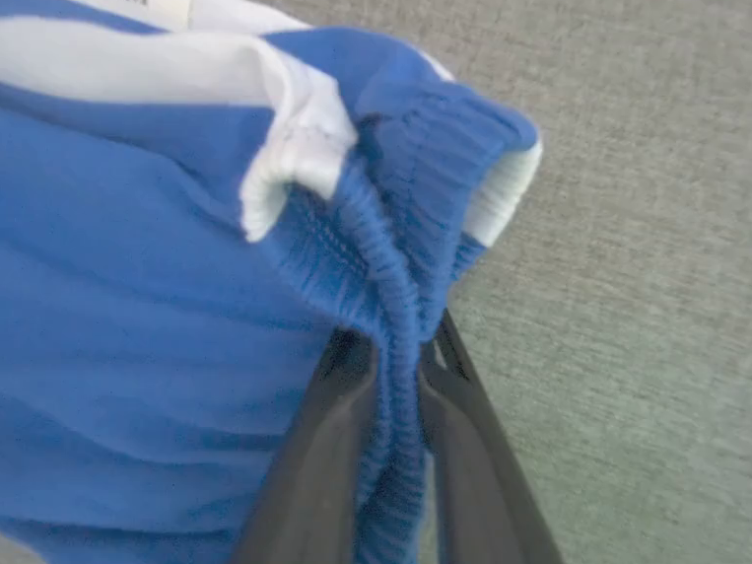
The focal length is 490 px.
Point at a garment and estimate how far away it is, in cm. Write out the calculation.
Pixel: (85, 205)
Edges: (1, 530), (145, 25)
Apparent size = sqrt((145 - 1)**2 + (530 - 25)**2) = 525 px
Physical size ~ 12.0 cm
Depth = focal length * physical size / apparent size = 490 * 12.0 / 525 = 11.2 cm
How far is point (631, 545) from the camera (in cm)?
10.1
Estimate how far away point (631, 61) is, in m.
0.098
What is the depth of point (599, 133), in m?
0.098
